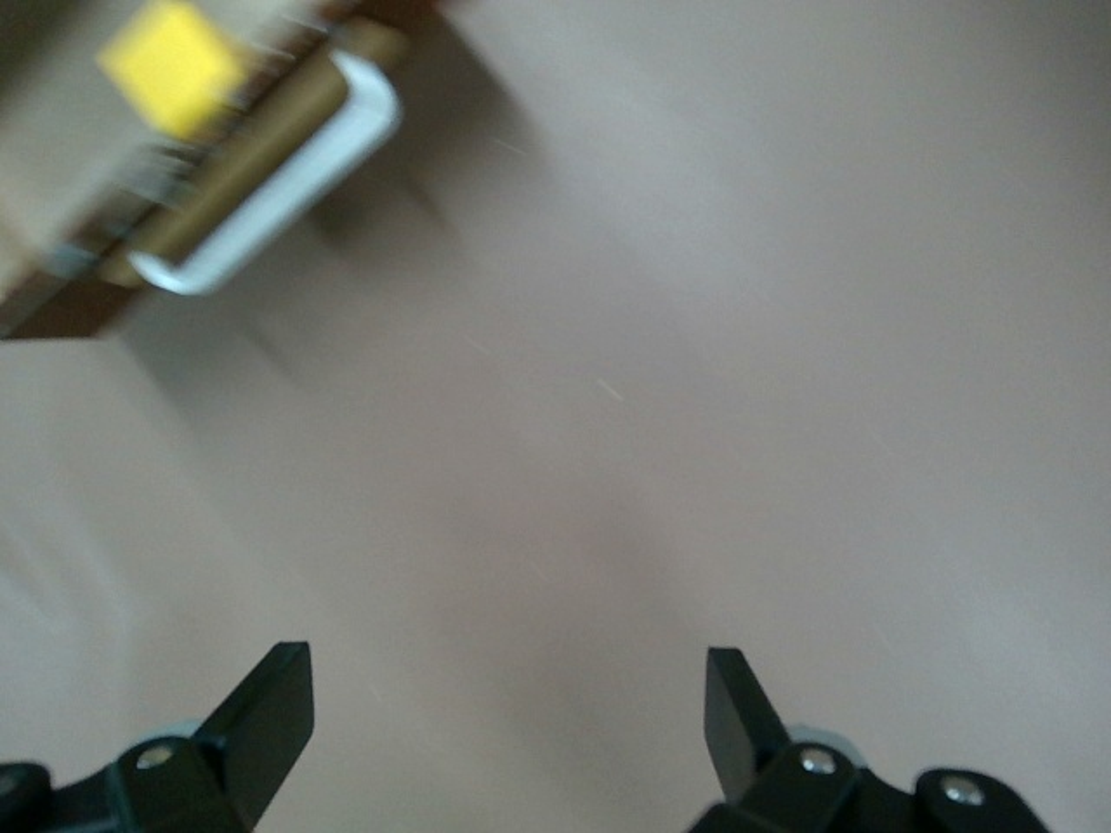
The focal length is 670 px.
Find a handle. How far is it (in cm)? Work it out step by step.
Pixel: (368, 117)
Edges: (165, 288), (381, 73)
Apparent size = sqrt((381 - 165)^2 + (288 - 73)^2) = 305 px
Real size: about 17.8 cm
Distance = focal length * real size / apparent size = 670 * 17.8 / 305 = 39.1 cm
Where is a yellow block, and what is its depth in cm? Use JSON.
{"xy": [170, 61], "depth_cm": 34.2}
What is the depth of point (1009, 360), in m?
0.45
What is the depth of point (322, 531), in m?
0.53
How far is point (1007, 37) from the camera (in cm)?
43.3
